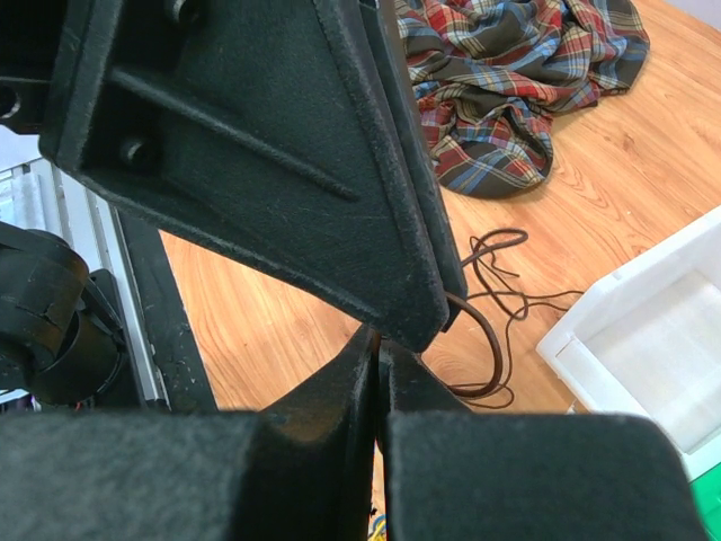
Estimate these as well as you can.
### Has the surface at (463, 380) got more than 60 cm of space between it and the camera?
no

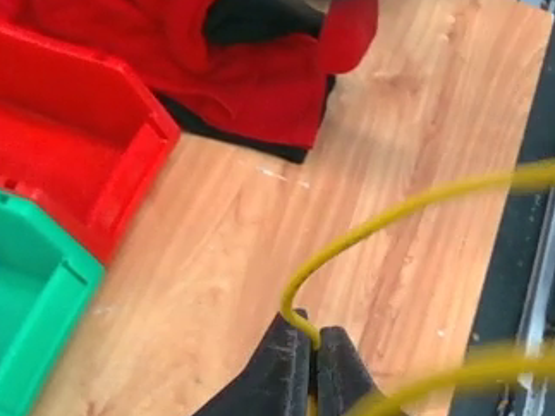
### Has the surface at (210, 272) got more than 110 cm of space between it and the camera?
no

